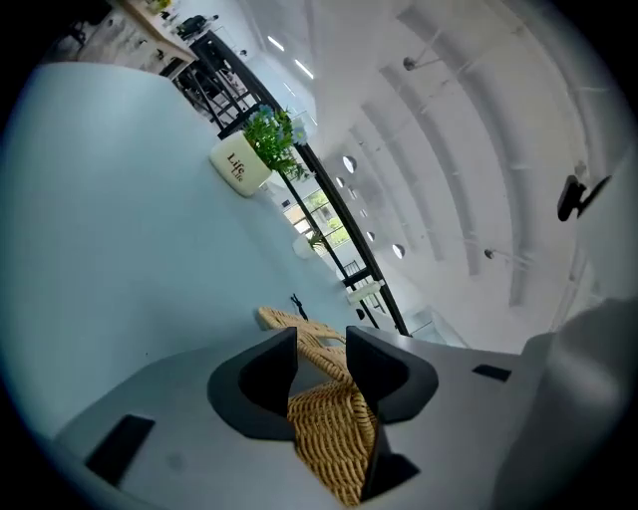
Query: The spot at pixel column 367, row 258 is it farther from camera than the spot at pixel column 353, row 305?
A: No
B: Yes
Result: B
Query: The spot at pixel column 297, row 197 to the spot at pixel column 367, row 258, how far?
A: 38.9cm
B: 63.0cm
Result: B
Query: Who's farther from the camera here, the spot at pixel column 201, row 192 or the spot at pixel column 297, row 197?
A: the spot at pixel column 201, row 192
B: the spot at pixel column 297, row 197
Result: B
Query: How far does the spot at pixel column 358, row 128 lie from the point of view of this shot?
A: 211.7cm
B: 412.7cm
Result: B
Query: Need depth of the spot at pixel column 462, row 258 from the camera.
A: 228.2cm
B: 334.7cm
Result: B
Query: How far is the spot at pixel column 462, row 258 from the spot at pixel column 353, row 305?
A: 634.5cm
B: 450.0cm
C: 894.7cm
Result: B
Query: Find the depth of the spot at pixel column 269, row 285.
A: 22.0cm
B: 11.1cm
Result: A
